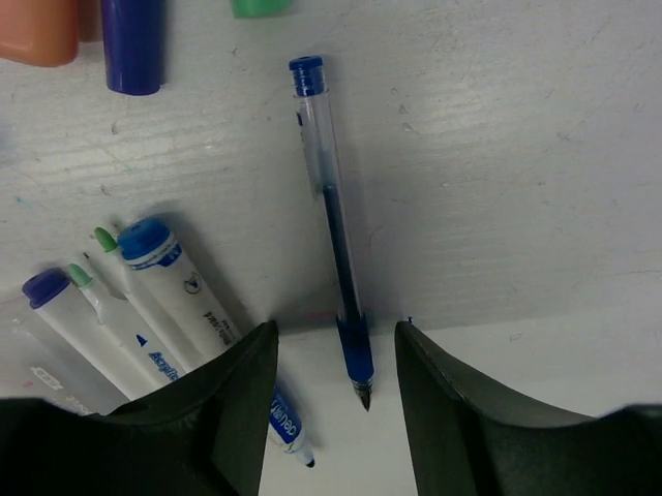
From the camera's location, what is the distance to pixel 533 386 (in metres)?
0.175

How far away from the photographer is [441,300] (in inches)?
5.73

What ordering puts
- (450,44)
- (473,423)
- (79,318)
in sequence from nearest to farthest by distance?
(473,423) → (450,44) → (79,318)

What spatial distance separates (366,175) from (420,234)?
27mm

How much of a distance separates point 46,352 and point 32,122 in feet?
0.257

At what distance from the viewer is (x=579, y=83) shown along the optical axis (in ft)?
0.345

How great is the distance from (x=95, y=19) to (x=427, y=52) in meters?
0.079

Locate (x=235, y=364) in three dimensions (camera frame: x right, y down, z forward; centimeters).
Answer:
(-2.6, 2.7, 10.1)

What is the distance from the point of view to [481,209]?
0.411ft

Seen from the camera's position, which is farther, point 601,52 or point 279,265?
point 279,265

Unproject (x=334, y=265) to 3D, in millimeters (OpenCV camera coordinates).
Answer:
(-2, 3, 131)

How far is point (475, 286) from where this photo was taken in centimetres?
14.3

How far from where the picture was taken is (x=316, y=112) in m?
0.105

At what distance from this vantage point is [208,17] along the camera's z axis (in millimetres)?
95

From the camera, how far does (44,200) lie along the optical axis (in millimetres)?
120

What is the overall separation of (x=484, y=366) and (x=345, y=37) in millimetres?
133

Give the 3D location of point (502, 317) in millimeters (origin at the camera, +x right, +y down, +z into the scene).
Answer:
(61, 24, 151)

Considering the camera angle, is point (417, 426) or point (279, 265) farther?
point (279, 265)

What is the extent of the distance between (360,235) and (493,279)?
0.051 m

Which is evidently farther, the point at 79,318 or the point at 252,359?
the point at 79,318

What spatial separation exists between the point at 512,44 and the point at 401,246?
0.063m

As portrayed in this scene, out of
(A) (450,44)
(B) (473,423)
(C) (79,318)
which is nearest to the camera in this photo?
(B) (473,423)

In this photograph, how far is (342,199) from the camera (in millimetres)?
121
